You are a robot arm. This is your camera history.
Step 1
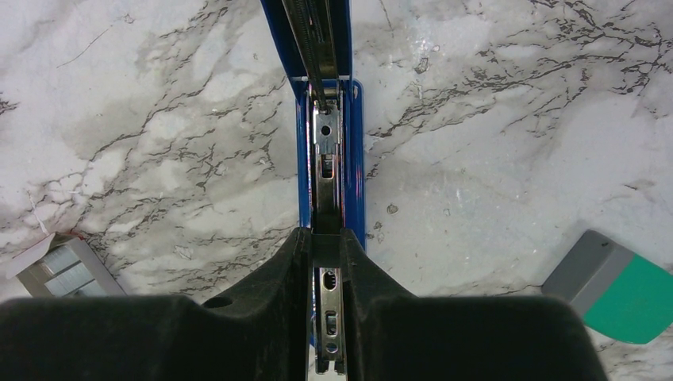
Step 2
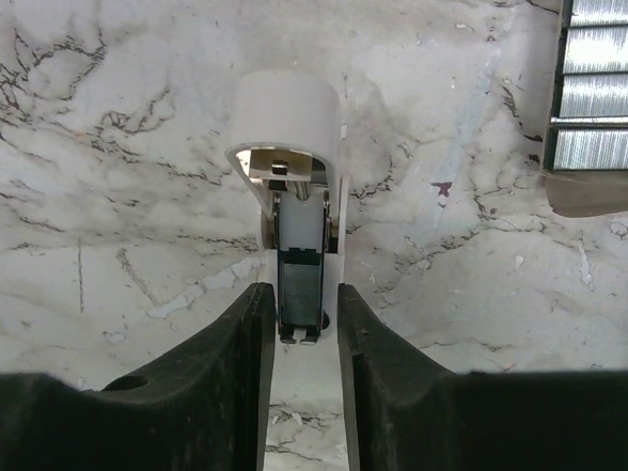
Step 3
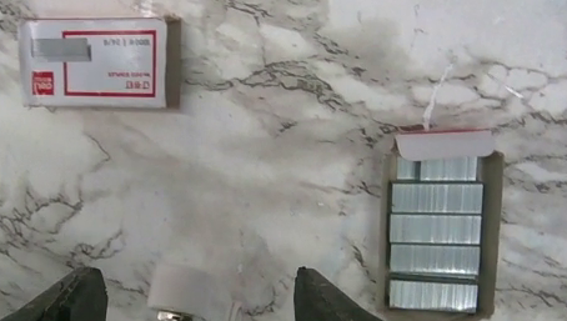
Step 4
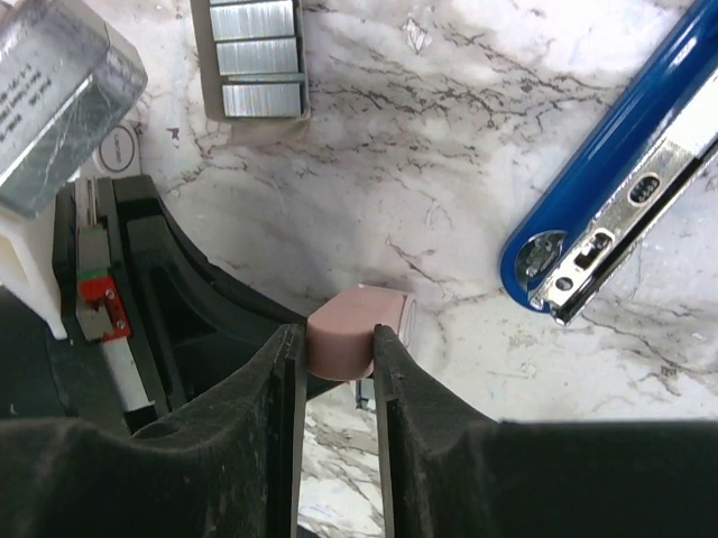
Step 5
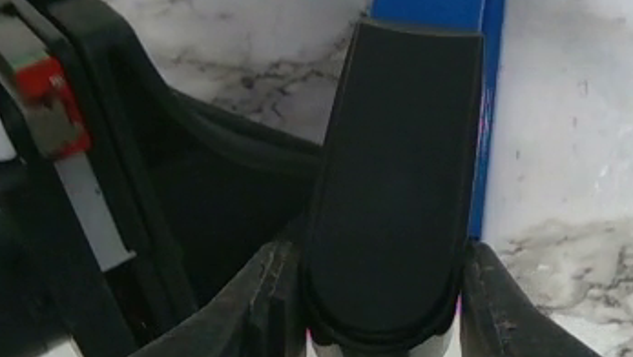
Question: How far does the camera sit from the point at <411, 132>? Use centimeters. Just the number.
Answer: 13.8

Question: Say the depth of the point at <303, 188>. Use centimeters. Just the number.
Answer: 21.1

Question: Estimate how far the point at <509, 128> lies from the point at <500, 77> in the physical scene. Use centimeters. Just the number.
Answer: 1.7

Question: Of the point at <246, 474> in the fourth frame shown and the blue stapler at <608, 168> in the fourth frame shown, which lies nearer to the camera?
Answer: point at <246, 474> in the fourth frame shown

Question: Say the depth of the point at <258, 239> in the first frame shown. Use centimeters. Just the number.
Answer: 19.2

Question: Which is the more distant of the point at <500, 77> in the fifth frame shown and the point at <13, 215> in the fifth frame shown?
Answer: point at <500, 77> in the fifth frame shown

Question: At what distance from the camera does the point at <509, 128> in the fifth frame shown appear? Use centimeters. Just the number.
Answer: 24.3

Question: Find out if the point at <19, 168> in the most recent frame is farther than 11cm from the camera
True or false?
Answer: True

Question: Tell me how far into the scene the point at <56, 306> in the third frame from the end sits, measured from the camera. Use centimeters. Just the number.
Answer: 10.3

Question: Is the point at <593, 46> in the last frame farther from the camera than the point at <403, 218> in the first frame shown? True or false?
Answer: True

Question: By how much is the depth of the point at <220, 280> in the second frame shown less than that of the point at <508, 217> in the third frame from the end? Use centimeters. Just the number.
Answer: 5.4

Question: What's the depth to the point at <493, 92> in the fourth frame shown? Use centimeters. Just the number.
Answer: 17.2

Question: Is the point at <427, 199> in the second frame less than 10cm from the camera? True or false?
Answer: False

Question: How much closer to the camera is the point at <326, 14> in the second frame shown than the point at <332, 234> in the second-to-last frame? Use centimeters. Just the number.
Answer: 7.3

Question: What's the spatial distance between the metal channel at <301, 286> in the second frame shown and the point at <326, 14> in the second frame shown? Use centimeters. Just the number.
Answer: 8.5

